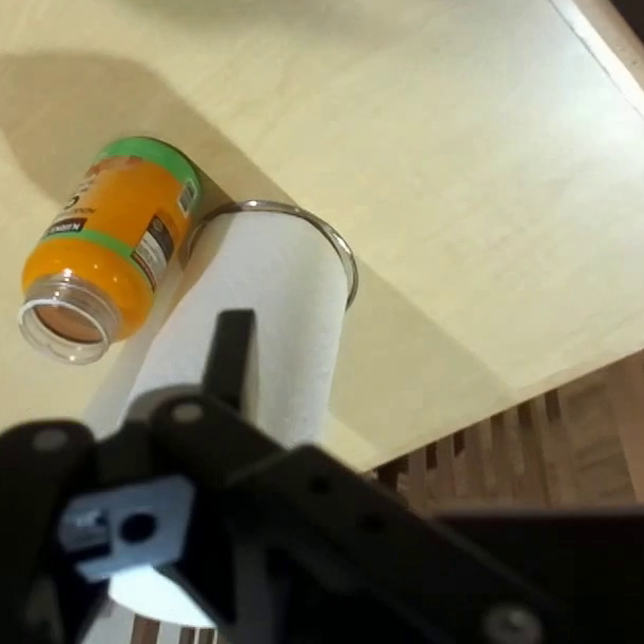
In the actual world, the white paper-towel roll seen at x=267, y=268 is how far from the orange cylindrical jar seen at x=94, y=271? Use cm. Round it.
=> 13
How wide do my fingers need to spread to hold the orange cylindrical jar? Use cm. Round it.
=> 8
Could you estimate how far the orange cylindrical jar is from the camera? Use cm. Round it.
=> 50
